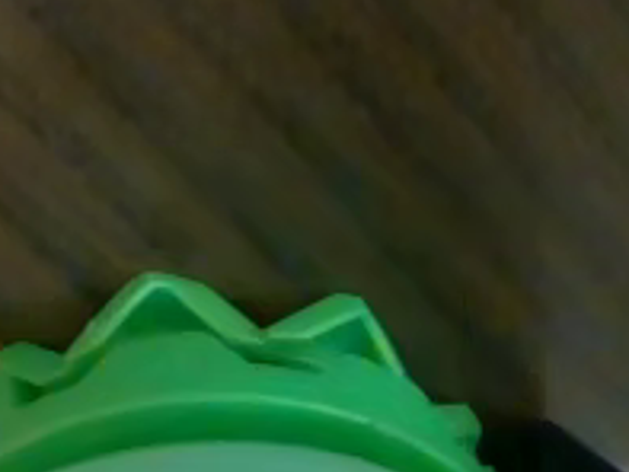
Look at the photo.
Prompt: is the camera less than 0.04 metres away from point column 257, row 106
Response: Nope

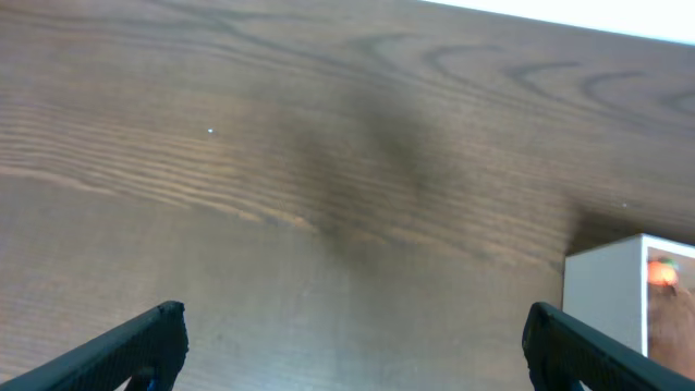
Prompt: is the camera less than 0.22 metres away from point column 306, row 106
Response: Nope

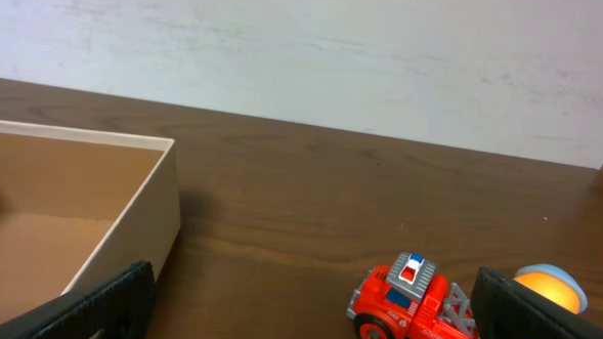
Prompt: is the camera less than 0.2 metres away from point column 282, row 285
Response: Nope

